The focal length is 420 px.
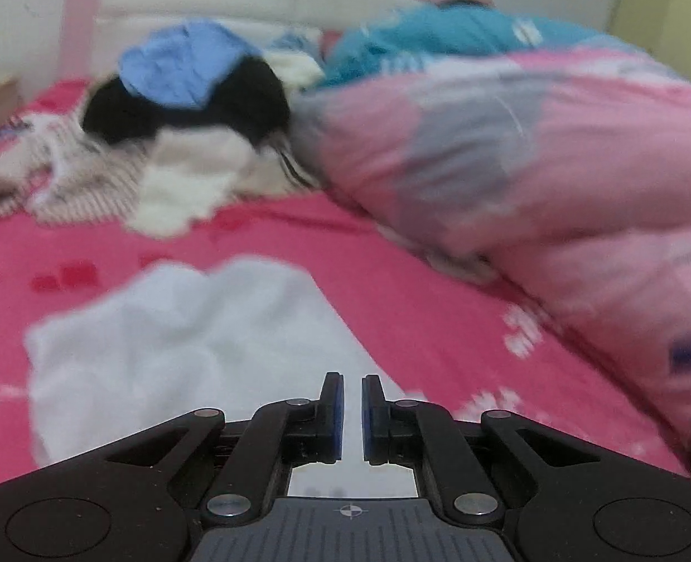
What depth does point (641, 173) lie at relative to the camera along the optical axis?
1.107ft

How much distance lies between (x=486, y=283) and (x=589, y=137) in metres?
0.224

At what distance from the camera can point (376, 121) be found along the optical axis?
50.4cm

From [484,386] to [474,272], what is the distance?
0.204m

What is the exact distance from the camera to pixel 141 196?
0.489 m

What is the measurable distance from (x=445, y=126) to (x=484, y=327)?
0.228m

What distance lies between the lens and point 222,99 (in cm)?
51.9

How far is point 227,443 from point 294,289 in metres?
0.284

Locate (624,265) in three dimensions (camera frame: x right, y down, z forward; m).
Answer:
(0.281, -0.017, 0.355)

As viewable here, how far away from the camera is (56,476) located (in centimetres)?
6.0

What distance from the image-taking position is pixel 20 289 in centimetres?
32.2

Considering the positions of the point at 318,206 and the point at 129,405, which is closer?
the point at 129,405

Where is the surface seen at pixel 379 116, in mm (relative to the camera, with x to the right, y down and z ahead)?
(42, -207, 501)

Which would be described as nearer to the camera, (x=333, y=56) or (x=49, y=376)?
(x=49, y=376)

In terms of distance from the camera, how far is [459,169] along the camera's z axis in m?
0.439

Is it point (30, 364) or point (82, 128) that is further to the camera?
point (82, 128)

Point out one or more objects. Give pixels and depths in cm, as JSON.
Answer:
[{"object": "plush pink bedspread", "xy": [407, 288], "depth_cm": 46.5}]

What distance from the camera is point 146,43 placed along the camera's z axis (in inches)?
20.58
